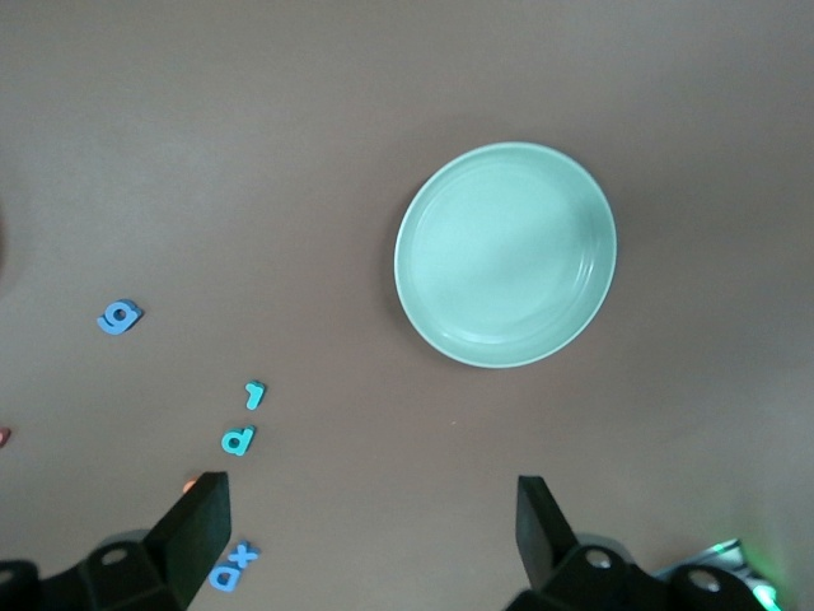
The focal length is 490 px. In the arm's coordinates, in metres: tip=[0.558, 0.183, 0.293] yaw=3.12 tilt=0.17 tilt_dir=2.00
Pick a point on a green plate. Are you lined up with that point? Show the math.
Green plate: at (506, 241)
Going straight down, the gripper lands at: (370, 287)
Offset right in the image: about 0.123 m
Offset up in the image: about 0.041 m
Image right, in the arm's axes = (cos(yaw), sin(yaw)) = (cos(3.12), sin(3.12)) = (-1.000, 0.022)
Image up, in the arm's axes = (-sin(yaw), cos(yaw)) = (-0.022, -1.000)
Move = offset right * image right + offset up * image up = 0.123 * (-1.000, 0.022) + 0.041 * (-0.022, -1.000) = (-0.124, -0.038) m
Target = tip + move = (0.558, 0.183) + (-0.124, -0.038) = (0.434, 0.145) m
Distance to move = sqrt((-0.124)^2 + (-0.038)^2) = 0.130 m
Lined up (within 0.02 m)? 0.130 >= 0.02, so no
